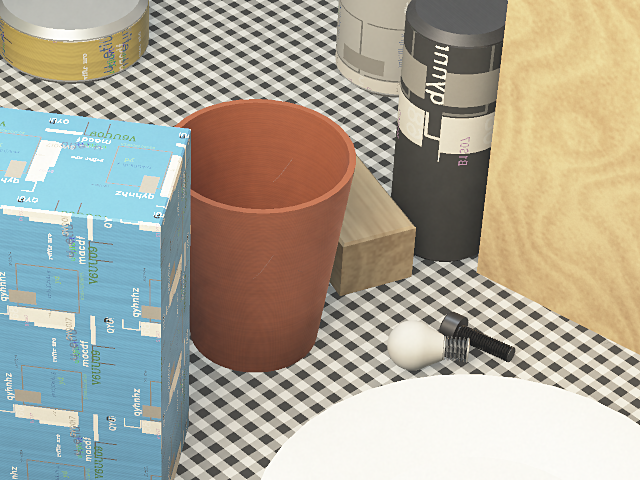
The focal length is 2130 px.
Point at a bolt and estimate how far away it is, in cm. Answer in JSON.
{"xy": [478, 340], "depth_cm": 99.9}
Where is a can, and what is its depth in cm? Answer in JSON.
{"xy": [447, 121], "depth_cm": 100.2}
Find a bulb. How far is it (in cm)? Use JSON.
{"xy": [423, 346], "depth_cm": 98.1}
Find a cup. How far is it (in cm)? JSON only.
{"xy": [263, 251], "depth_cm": 93.2}
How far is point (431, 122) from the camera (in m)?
1.006
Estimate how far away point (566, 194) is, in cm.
99.1
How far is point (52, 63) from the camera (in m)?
1.155
